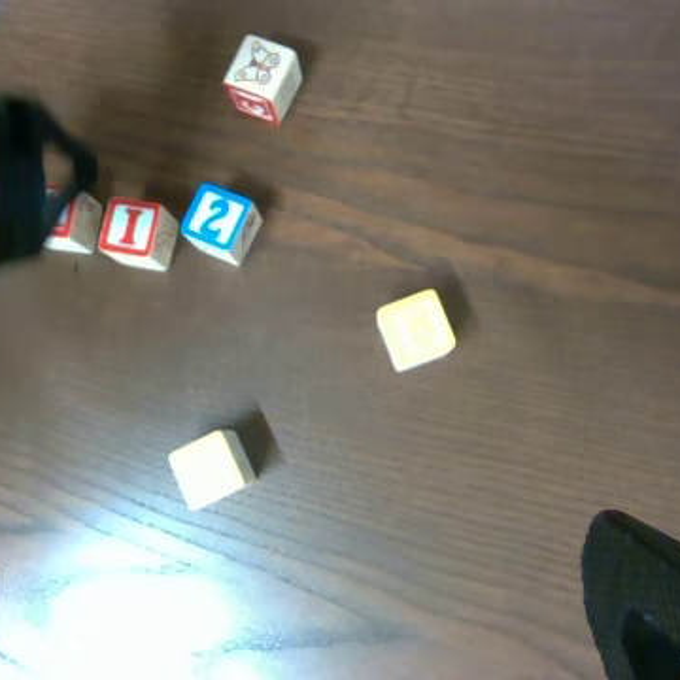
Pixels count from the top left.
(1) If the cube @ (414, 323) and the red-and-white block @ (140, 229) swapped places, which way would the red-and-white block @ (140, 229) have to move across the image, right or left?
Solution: right
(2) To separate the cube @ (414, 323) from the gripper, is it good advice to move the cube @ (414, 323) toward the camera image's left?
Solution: no
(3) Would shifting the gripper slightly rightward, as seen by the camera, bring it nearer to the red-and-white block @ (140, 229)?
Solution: no
